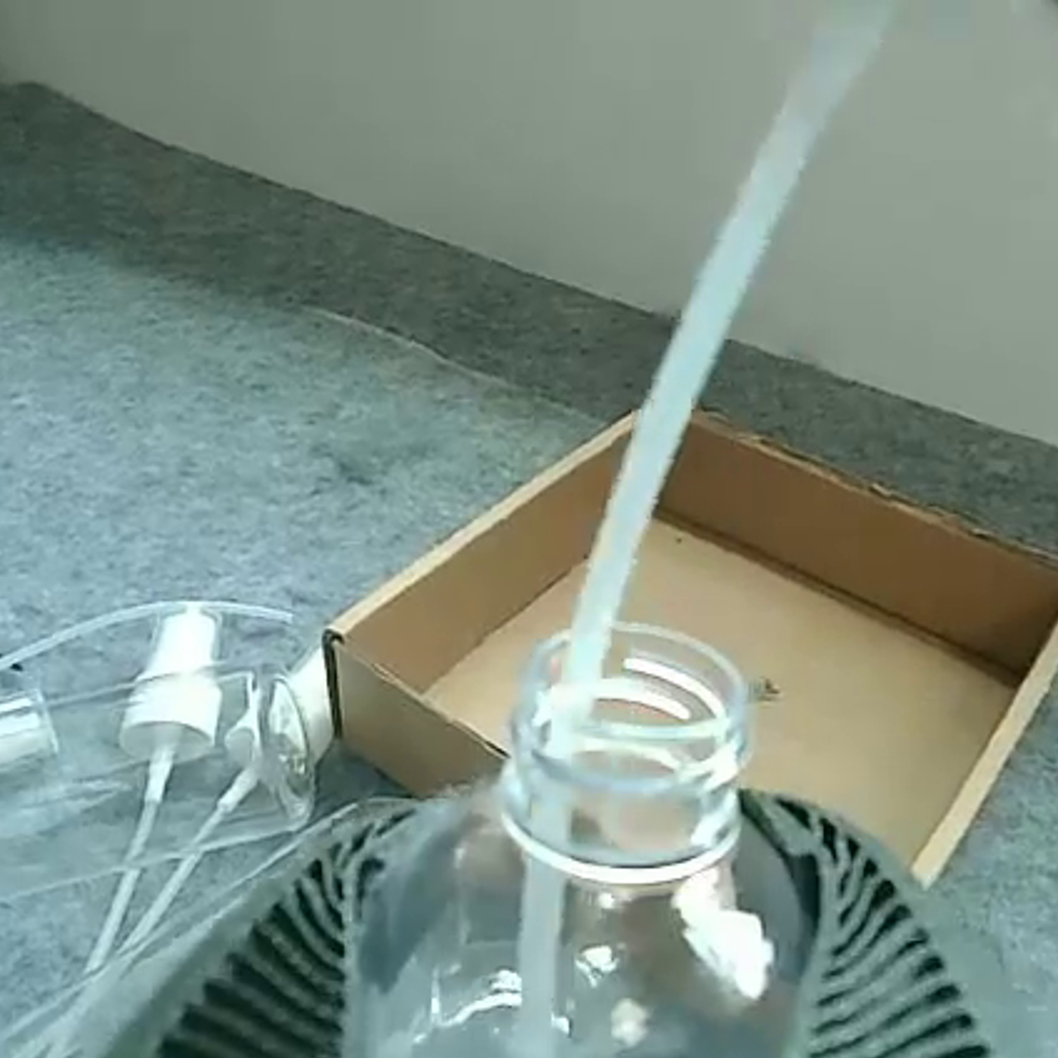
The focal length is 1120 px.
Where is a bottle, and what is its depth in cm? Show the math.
Position in the image: (570, 1054)
Opposite edges: (363, 910), (802, 910)
Size in the image = 802 - 363 = 439 px
Real size: about 4.0 cm
Distance from the camera = focal length * real size / size in the image = 1120 * 4.0 / 439 = 10.2 cm
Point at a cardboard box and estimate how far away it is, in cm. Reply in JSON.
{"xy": [902, 637], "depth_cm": 36.1}
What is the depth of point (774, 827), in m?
0.109
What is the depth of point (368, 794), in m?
0.295
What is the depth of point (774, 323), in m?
0.493
